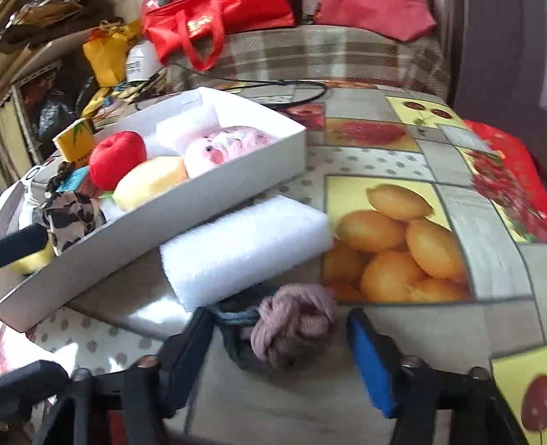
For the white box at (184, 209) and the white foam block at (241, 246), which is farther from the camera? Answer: That's the white box.
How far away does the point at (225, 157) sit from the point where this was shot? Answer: I'd estimate 171 millimetres.
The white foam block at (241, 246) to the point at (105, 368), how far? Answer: My estimate is 110 millimetres.
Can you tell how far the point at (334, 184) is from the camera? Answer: It's 201 millimetres away.
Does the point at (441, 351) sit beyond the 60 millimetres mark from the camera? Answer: Yes.
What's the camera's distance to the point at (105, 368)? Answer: The depth is 105 millimetres.
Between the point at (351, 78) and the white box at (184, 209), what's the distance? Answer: It comes to 519 millimetres.
